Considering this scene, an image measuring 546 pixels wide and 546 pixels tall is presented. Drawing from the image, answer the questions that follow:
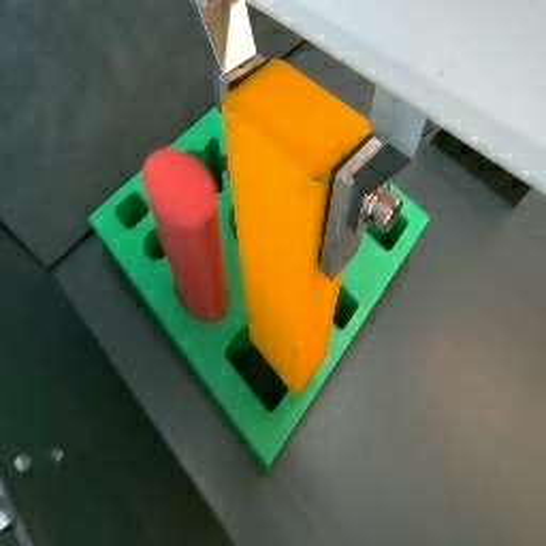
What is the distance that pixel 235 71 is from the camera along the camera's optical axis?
12.8 cm

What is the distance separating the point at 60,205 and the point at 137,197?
8.6cm

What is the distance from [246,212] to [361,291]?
0.170 meters

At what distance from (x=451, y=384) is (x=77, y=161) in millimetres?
405

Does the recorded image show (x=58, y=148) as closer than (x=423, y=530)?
No

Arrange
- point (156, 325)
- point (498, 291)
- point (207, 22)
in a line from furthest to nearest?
point (498, 291) → point (156, 325) → point (207, 22)

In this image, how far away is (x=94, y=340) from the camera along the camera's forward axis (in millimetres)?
312

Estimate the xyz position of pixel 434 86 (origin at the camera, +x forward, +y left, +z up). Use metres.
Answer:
(0.067, -0.034, 0.029)

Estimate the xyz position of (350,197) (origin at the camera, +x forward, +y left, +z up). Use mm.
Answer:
(104, -26, 18)

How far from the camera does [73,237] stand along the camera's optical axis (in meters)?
0.347

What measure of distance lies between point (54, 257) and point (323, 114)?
32.4 cm

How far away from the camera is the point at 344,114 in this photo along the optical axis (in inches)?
4.64

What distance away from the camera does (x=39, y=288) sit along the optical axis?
291 millimetres

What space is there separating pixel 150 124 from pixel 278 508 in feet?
1.064

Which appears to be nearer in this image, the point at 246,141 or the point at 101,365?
the point at 246,141

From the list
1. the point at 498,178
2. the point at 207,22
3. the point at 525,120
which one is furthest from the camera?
the point at 498,178

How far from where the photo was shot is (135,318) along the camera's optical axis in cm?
32.3

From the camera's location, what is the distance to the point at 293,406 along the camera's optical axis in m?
0.251

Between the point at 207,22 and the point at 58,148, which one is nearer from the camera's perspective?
the point at 207,22

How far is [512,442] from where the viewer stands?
0.294m

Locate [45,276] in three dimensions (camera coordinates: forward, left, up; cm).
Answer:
(32.2, 21.4, -0.1)

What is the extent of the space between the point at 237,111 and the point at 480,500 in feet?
1.007

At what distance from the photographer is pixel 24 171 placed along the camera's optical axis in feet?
1.038
